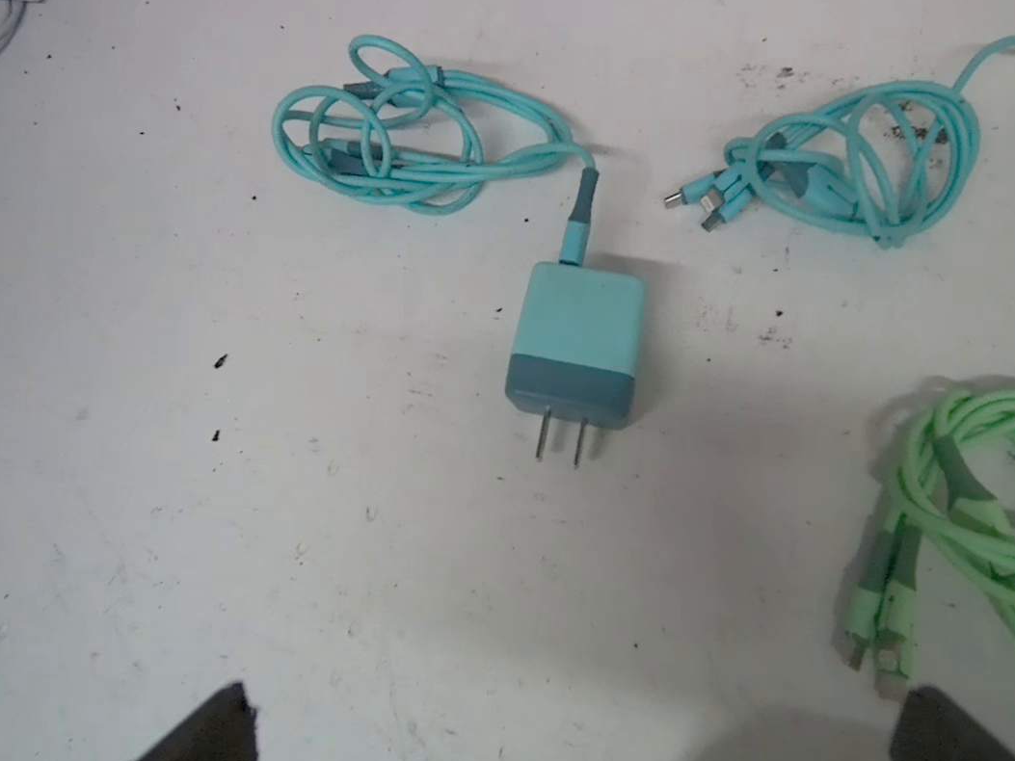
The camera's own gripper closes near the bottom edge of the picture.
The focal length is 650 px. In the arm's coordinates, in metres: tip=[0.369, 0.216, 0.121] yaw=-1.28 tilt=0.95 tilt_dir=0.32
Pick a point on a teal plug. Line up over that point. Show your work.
Teal plug: at (575, 347)
Spot straight below the gripper: (594, 719)
Offset right in the image ≈ -0.006 m
Offset up in the image ≈ 0.099 m
Image right, in the arm's axes = (cos(yaw), sin(yaw)) = (cos(-1.28), sin(-1.28)) = (0.287, -0.958)
Image up, in the arm's axes = (-sin(yaw), cos(yaw)) = (0.958, 0.287)
Move = offset right × image right + offset up × image up = -0.006 × (0.287, -0.958) + 0.099 × (0.958, 0.287) = (0.093, 0.034) m
New position = tip + move = (0.369, 0.216) + (0.093, 0.034) = (0.462, 0.250) m
Length of the move = √(0.093² + 0.034²) = 0.099 m
Lined up before the move (within 0.02 m)? 0.099 ≥ 0.02, so no
